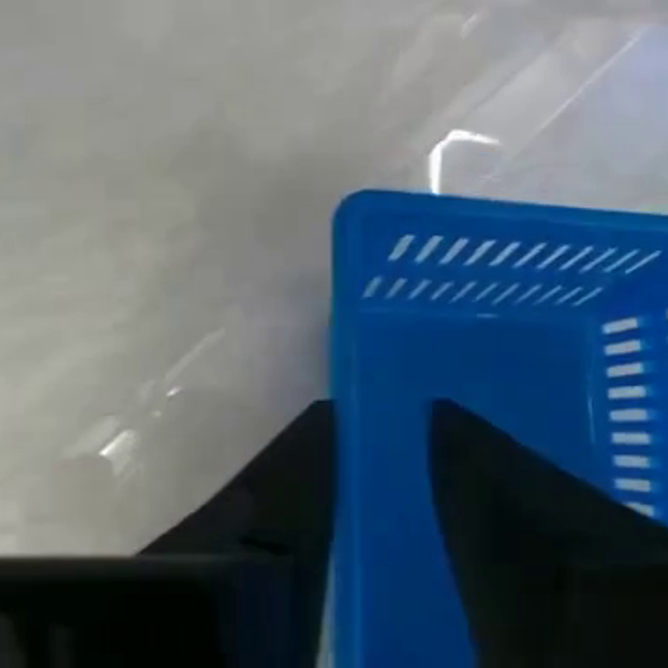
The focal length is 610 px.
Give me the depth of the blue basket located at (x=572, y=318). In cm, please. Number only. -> 17.0
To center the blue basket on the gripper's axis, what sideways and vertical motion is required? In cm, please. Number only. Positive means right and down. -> [+5.3, -0.1]
